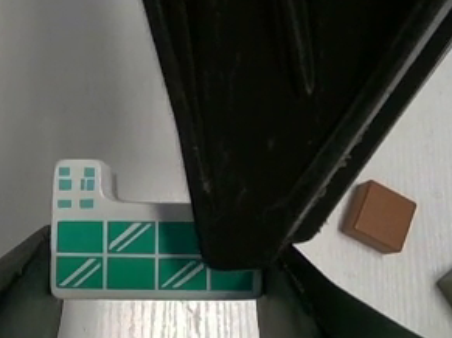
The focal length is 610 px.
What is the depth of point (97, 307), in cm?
28.9
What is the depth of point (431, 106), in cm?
35.4
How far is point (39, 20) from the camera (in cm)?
31.1
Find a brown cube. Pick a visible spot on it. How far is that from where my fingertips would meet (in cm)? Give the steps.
Where the fingertips would meet: at (160, 242), depth ≈ 14.9 cm
Brown cube: at (381, 213), depth ≈ 31.7 cm
Forward = object depth - fingertip depth = 31.7 - 14.9 = 16.8 cm
Right of the fingertips ≈ 10.8 cm
Down from the fingertips ≈ 0.3 cm
Total distance = √(forward² + right² + down²) = √(16.8² + 10.8² + 0.3²) = 20.0 cm
